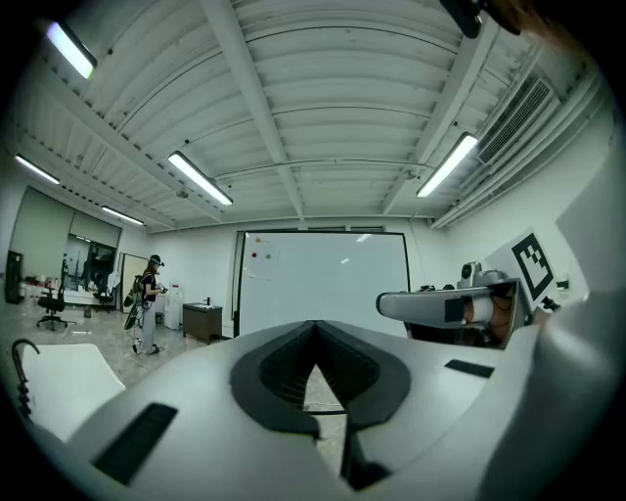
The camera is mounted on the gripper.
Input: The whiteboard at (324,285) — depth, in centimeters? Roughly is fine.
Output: approx. 96cm
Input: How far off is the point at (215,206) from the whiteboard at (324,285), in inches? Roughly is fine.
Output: approx. 126in
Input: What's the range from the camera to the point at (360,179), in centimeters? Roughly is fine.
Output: approx. 217cm
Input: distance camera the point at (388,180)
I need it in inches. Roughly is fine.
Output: approx. 84in
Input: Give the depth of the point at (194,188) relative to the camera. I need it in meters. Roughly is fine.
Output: approx. 2.16m
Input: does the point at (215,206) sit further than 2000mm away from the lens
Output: yes
